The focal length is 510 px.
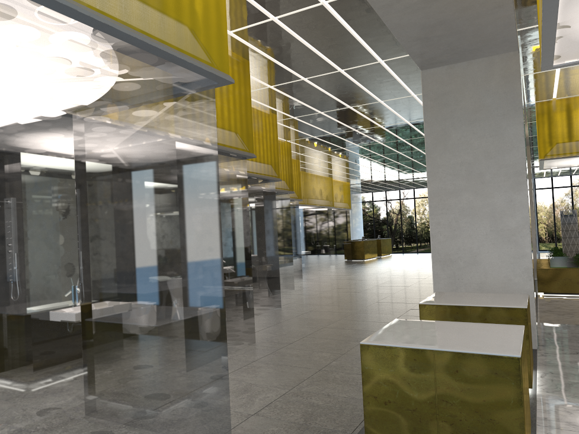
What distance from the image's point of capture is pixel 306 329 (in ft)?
39.6

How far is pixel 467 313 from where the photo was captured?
7.68 m

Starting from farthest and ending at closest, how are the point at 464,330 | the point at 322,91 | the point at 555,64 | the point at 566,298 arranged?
the point at 566,298 → the point at 322,91 → the point at 555,64 → the point at 464,330

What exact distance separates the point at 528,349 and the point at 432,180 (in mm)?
4252

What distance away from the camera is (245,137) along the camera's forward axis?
411 inches

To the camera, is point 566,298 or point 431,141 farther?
point 566,298

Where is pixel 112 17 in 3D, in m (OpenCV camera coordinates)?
(-1.33, -1.54, 3.73)

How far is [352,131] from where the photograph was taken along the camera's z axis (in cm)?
1974

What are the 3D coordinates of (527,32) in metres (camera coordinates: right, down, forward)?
(4.41, -3.53, 11.08)

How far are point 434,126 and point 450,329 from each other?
597 cm

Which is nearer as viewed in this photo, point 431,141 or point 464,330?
point 464,330

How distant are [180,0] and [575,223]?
1827 cm

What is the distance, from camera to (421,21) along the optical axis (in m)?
8.38

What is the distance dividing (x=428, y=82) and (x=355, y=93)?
355 centimetres

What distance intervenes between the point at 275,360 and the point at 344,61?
6553 millimetres

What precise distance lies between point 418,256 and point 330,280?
21.8 meters

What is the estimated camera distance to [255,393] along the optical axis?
7169 millimetres

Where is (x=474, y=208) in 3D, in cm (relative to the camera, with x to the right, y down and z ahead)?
(338, -15, 1061)

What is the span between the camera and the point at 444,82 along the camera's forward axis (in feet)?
35.5

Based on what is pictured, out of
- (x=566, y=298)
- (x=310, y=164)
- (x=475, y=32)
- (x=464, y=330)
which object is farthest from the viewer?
(x=310, y=164)

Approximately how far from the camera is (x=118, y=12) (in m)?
3.79

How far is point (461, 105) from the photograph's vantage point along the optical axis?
10716mm

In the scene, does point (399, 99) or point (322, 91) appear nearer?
point (322, 91)
